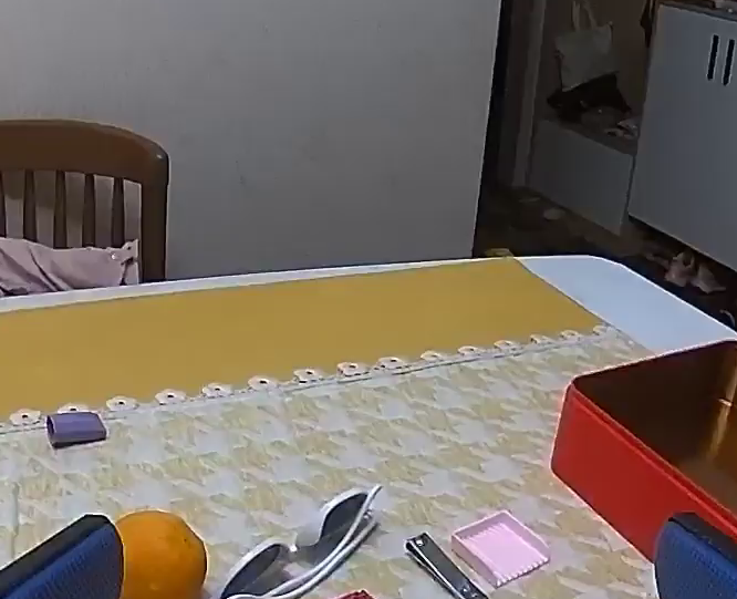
The surface at [7, 440] and the surface at [394, 32]: which is further from the camera? Answer in a sentence.
Comparing how far the surface at [7, 440] and the surface at [394, 32] are from the camera, the farther is the surface at [394, 32].
How far is the surface at [244, 181] away from the surface at [687, 26]? Answer in a sentence.
In the real scene, the surface at [244, 181] and the surface at [687, 26] are separated by 185 cm, point to point.
If I'm looking through this camera, how far away is the surface at [687, 26]? Answer in a sentence.
Looking through the camera, the surface at [687, 26] is about 256 cm away.
quick check: the surface at [272, 157] or the surface at [496, 451] closer to cam? Answer in a sentence.
Depth-wise, of the surface at [272, 157] and the surface at [496, 451], the nearer is the surface at [496, 451].
Less than 95 cm between the lens and the surface at [244, 181]? Reply YES or NO.
NO
Please report the distance between the lens and the surface at [468, 84]. Answer in a sentence.
The surface at [468, 84] has a depth from the camera of 158 cm.
Checking: how far is the surface at [496, 451] from the surface at [272, 157]? Answer in a sentence.
The direct distance between the surface at [496, 451] and the surface at [272, 157] works out to 101 cm.
